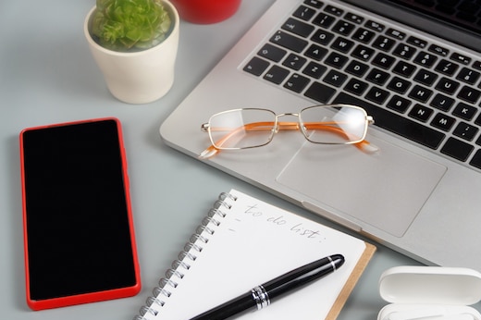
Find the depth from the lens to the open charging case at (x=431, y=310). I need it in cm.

78.4

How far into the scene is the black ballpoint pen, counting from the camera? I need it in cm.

79.4

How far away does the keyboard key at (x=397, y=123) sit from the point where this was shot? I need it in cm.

89.8

